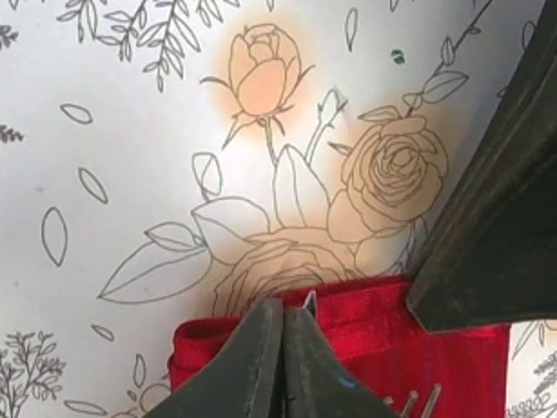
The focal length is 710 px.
how far away is the spot at pixel column 0, row 226 from the camera in this shot
A. 0.253 m B. 0.146 m C. 0.085 m
B. 0.146 m
Guess how far the spot at pixel column 303, row 100 is from the lens.
A. 0.157 m B. 0.074 m C. 0.335 m D. 0.716 m
A. 0.157 m
the depth at the spot at pixel column 552, row 415?
A. 0.346 m B. 0.202 m C. 0.594 m D. 1.019 m
B. 0.202 m
does the camera sit more than 0.08 m from the spot at pixel column 64, row 278
A. No B. Yes
B. Yes
Please determine how far apart the spot at pixel column 78, row 204 and the spot at pixel column 142, row 197 are.
0.013 m
Less than 0.3 m between the lens and the spot at pixel column 78, row 204?
A. Yes B. No
A. Yes
Please tell me the depth of the spot at pixel column 91, row 208 as seen from the camera.
A. 0.260 m B. 0.151 m
B. 0.151 m
Estimate how far from the lens the spot at pixel column 142, row 197 is.
A. 0.098 m B. 0.239 m C. 0.374 m D. 0.153 m
D. 0.153 m
